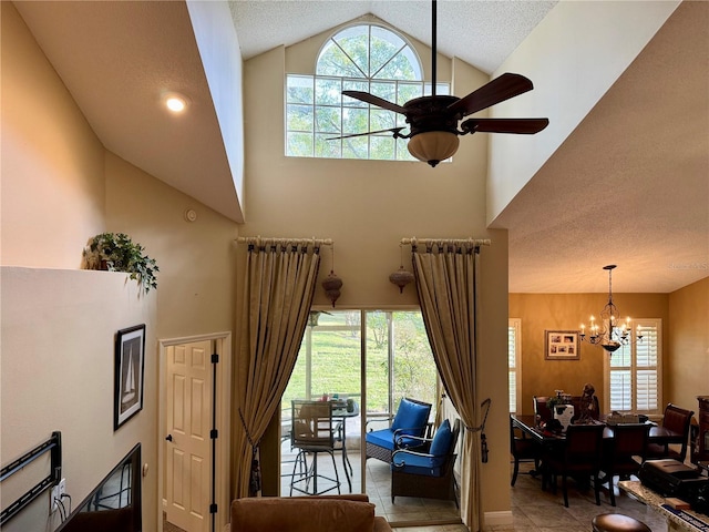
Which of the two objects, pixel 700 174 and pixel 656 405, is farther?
pixel 656 405

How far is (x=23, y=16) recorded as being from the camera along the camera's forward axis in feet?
7.44

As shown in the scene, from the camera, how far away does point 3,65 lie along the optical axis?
2.21 m

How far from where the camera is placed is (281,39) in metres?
4.58

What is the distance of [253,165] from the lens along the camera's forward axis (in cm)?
471

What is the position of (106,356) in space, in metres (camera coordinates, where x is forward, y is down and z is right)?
(2.77, 0.55, -1.50)

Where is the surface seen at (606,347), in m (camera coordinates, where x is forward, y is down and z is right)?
(6.34, 1.13, 3.50)

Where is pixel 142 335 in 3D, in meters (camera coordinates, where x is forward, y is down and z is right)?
(3.44, 0.52, -1.60)

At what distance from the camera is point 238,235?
4648 millimetres

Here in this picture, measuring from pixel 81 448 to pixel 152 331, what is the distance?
140 centimetres

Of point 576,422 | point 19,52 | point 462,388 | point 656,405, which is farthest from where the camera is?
point 656,405

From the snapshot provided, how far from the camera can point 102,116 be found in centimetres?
309

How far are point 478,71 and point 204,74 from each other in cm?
341

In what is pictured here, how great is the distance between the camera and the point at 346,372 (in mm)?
4945

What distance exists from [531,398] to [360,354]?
3690 mm

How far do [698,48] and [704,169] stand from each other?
5.62 ft

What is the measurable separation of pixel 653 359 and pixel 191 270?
7.57m

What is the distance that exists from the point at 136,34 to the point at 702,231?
5.80 m

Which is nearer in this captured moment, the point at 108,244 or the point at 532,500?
the point at 108,244

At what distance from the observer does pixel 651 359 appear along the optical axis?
25.2ft

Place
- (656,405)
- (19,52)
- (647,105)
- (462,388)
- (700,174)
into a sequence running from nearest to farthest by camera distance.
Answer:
(19,52) → (647,105) → (700,174) → (462,388) → (656,405)

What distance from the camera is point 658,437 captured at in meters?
5.77
